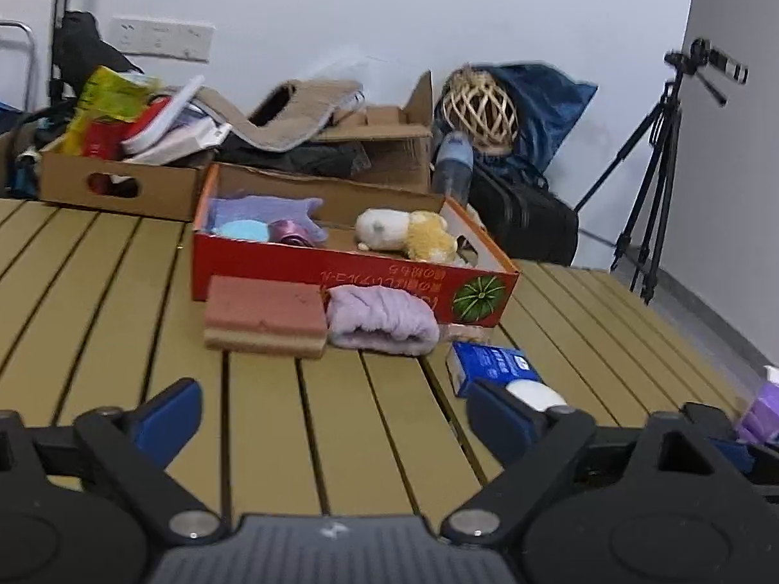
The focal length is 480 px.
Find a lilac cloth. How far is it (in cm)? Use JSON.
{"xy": [376, 318], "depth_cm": 40.8}
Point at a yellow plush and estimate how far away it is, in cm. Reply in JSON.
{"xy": [429, 242], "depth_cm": 57.3}
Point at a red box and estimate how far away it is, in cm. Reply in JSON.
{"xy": [447, 288], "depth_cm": 47.1}
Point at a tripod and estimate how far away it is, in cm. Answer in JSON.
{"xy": [661, 121], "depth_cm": 100.1}
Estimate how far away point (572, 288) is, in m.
0.665
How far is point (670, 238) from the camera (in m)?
2.159
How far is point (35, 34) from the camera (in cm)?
93.1
